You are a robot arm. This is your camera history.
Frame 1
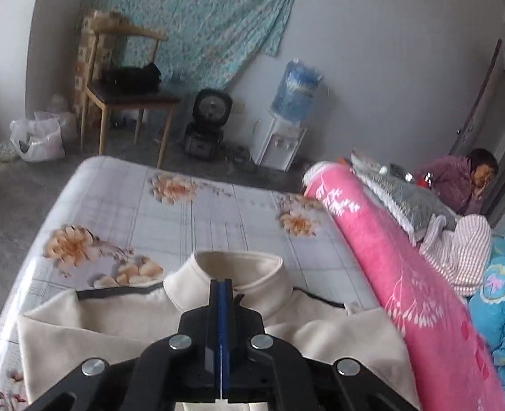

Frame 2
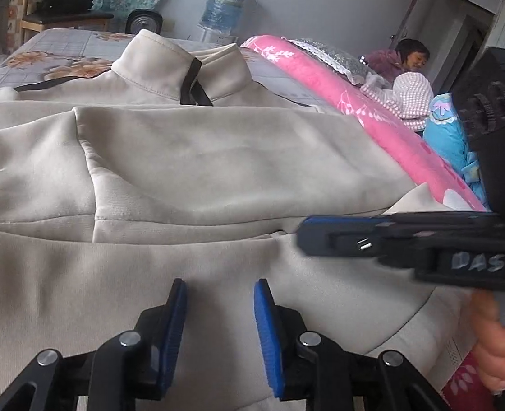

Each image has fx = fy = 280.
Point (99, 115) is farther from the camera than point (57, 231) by 7.5 cm.
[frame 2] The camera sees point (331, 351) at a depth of 7.0 cm.
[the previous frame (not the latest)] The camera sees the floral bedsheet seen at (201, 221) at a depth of 50.1 cm.
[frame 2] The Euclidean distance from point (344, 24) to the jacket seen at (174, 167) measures 261.5 cm.
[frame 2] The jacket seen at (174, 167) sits 19.1 cm from the camera.
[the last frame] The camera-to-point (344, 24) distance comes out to 203.5 cm.
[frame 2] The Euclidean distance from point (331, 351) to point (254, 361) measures 4.9 cm.
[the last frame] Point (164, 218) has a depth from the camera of 13.3 cm.
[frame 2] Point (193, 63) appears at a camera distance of 27.8 cm.
